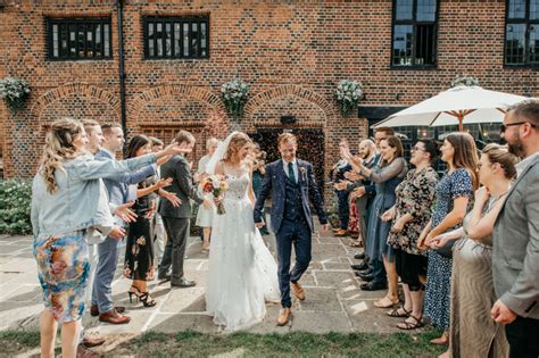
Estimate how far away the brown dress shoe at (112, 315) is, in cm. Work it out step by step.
Edge pixels: (98, 317), (130, 318)
Physical size parallel to the image plane ≈ 35.7 cm
Apparent size = √((130 − 98)² + (318 − 317)²) = 32 px
Focal length ≈ 400 px
Depth = focal length × physical size ÷ apparent size = 400 × 35.7 ÷ 32 = 446.3 cm
